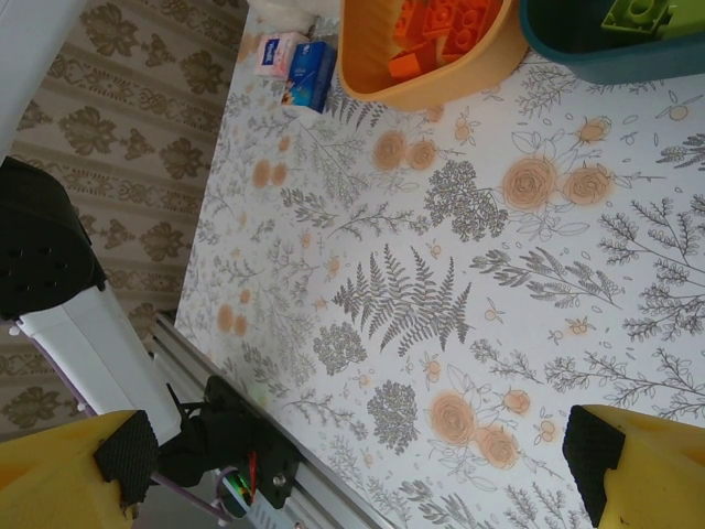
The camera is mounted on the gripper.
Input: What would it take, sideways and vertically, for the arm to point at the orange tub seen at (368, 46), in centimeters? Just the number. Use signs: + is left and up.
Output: [-1.4, +8.7]
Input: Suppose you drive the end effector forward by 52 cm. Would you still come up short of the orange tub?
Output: No
